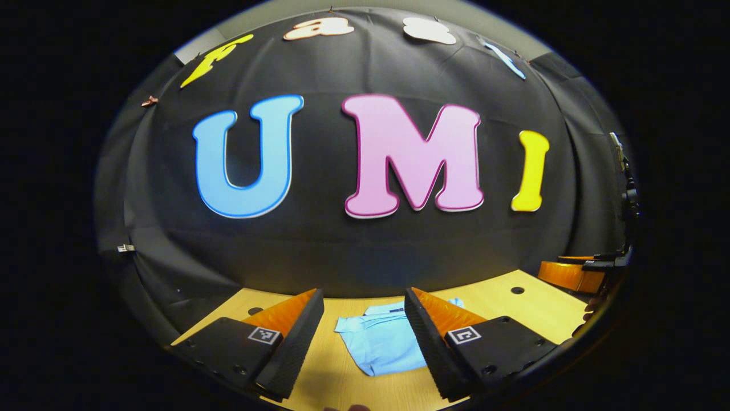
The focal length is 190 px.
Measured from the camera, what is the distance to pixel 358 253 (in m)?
0.43

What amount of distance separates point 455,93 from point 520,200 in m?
0.41

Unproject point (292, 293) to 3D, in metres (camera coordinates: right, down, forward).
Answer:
(-0.218, 0.292, 0.474)

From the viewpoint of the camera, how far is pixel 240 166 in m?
0.34

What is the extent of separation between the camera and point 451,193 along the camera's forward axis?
401 mm

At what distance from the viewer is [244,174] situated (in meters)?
0.35

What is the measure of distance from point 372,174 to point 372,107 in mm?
182

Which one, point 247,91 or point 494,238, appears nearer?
point 247,91

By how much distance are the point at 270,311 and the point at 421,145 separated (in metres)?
0.42

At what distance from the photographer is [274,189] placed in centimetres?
36.2

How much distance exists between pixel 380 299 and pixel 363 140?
0.51 metres

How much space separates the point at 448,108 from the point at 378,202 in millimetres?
338

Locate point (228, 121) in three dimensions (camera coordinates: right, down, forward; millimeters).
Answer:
(-339, -251, 310)

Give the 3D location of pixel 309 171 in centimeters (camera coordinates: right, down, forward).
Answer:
(-11.5, -9.2, 36.8)

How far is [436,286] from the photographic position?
48.2 centimetres

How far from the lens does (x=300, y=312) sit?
0.311 ft

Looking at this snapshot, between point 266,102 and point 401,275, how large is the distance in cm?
61.9

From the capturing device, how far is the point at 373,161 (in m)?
0.38

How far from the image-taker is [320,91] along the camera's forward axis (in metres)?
0.34
